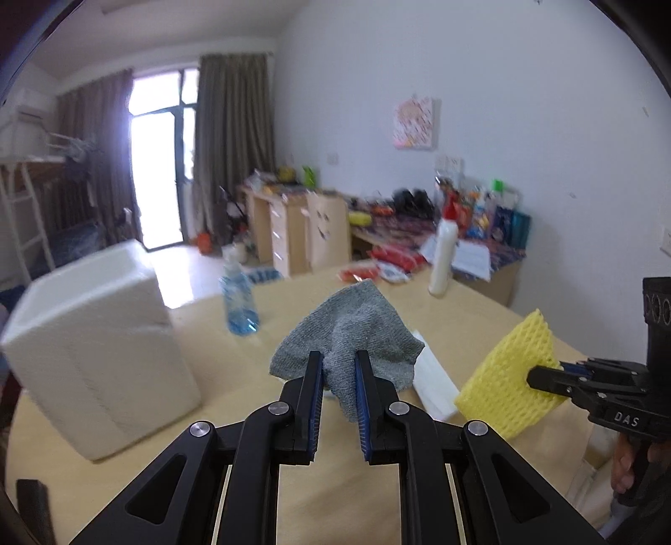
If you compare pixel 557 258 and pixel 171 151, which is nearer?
pixel 557 258

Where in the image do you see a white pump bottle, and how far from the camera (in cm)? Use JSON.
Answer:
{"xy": [445, 256], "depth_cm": 44.3}

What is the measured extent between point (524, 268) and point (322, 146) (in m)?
1.906

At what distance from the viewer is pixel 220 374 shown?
28.7 cm

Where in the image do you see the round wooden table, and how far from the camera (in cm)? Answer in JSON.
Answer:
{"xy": [210, 336], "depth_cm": 35.3}

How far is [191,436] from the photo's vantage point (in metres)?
0.061

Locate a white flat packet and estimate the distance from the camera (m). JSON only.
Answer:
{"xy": [434, 386], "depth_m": 0.275}

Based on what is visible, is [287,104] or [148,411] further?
[287,104]

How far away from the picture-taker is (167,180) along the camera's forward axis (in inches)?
105.79

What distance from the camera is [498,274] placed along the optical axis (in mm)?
835

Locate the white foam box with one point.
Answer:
[97,348]

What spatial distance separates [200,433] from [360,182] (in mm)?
1859

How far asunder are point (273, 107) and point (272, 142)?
0.545m

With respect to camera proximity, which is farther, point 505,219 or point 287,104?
point 287,104

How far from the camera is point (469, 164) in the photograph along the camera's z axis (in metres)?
0.985

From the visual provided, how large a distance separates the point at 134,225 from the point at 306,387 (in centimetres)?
376.7

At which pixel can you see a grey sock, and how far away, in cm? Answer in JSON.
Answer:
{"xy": [357, 331], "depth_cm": 13.4}

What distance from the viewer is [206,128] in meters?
2.517

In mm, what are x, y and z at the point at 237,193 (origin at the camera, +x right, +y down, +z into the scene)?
(-1306, -1274, 3013)

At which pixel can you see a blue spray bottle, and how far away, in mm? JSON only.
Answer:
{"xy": [239, 298], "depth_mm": 340}

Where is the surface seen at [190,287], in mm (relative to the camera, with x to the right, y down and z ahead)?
(-1335, -40, 2072)

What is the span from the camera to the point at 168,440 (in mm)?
190

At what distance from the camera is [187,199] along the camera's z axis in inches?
115.75
